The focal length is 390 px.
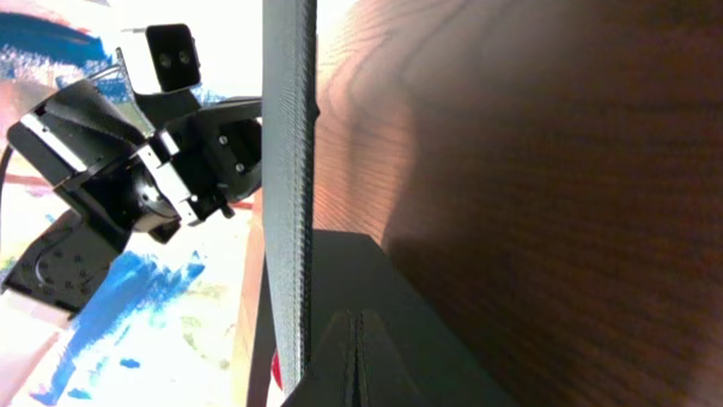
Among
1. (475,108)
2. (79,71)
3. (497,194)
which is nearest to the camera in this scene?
(497,194)

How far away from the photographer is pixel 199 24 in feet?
2.663

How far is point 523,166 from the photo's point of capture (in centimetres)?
17.7

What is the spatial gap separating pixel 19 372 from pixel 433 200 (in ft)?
1.158

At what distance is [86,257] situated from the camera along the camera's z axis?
29.0cm

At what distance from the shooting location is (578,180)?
0.495 ft

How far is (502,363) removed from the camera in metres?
0.175

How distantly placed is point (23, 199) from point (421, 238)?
1137 millimetres

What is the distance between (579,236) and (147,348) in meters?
1.237

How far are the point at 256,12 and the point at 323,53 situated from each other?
0.723ft

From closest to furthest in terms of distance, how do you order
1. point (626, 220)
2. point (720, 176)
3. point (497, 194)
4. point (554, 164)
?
point (720, 176) → point (626, 220) → point (554, 164) → point (497, 194)

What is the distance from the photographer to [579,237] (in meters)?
0.148

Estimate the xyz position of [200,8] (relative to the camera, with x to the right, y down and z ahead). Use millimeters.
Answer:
(-304, -367, 713)

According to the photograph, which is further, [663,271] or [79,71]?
[79,71]

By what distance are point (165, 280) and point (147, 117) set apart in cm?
99.5

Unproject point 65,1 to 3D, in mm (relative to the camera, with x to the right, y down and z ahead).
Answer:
(-777, -529, 978)

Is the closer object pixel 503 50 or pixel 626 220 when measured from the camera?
pixel 626 220

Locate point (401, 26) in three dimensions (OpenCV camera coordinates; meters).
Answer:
(0.032, -0.142, 0.309)

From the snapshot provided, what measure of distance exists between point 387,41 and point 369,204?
0.141 meters

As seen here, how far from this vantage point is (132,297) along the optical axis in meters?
1.079

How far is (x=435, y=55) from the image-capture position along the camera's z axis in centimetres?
25.7

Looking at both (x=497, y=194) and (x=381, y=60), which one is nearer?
(x=497, y=194)

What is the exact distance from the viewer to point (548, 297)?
6.18 inches
